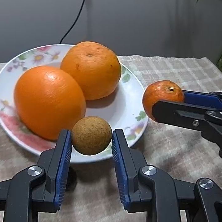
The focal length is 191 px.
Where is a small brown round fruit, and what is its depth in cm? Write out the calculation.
Pixel: (91, 135)
Opposite edges: (72, 135), (111, 135)
Apparent size = 111 - 72 = 39 px
Real size ≈ 2.4 cm
Depth = focal length · real size / apparent size = 191 · 2.4 / 39 = 11.8 cm
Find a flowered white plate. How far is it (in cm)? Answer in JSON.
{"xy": [129, 111], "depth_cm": 21.8}
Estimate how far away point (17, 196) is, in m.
0.06
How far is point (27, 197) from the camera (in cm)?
6.1
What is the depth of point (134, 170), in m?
0.08
